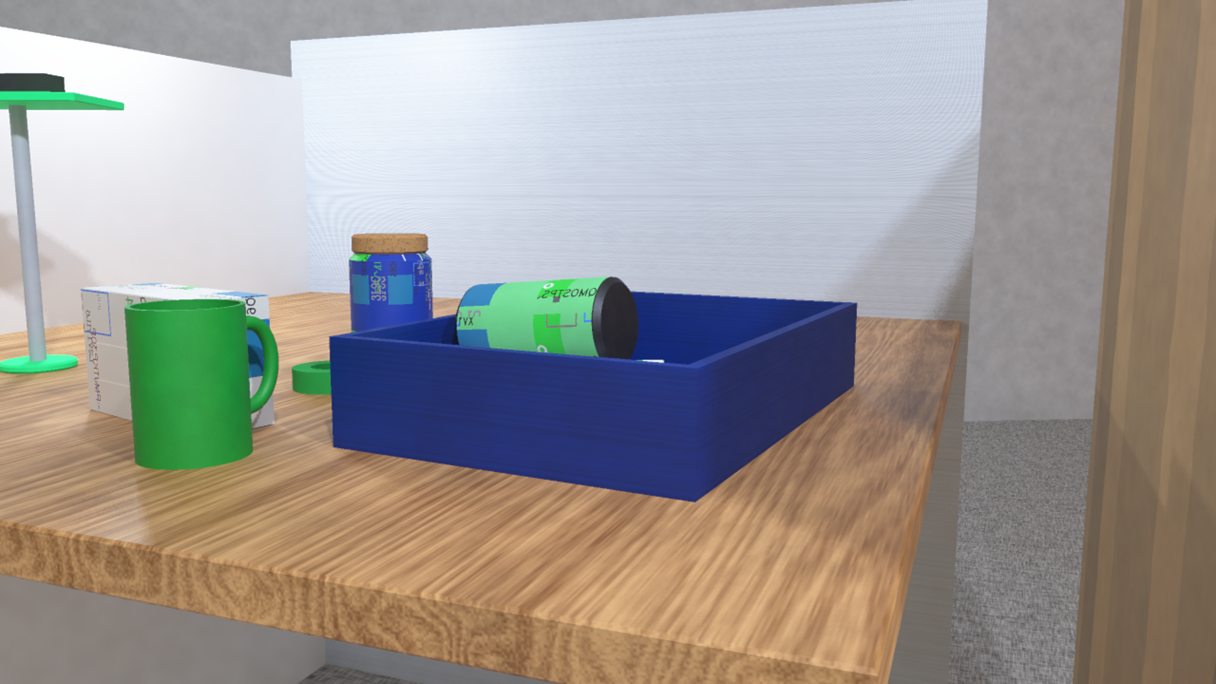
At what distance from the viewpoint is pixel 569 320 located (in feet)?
2.204

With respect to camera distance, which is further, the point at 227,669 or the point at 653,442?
the point at 227,669

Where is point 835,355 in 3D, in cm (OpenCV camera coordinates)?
(18.7, 1.1, 80.7)

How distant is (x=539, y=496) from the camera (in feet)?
1.808

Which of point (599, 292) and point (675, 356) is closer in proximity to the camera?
point (599, 292)

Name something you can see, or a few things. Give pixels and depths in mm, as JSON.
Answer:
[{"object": "mug", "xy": [194, 381], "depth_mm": 597}]

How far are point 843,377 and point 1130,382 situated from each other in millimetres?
379

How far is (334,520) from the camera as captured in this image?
1.671 feet

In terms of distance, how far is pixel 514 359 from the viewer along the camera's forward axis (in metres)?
0.582

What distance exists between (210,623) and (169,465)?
1071 mm

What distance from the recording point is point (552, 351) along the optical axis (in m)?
0.685

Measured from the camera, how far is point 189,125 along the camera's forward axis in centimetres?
144.5

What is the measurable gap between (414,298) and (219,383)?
208 mm

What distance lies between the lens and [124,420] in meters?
0.734

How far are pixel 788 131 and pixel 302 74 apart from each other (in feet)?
2.756

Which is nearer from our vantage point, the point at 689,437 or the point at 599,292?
the point at 689,437

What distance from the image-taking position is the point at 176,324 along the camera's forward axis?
589 millimetres

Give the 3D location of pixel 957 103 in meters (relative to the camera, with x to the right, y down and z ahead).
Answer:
(0.465, -0.318, 1.307)
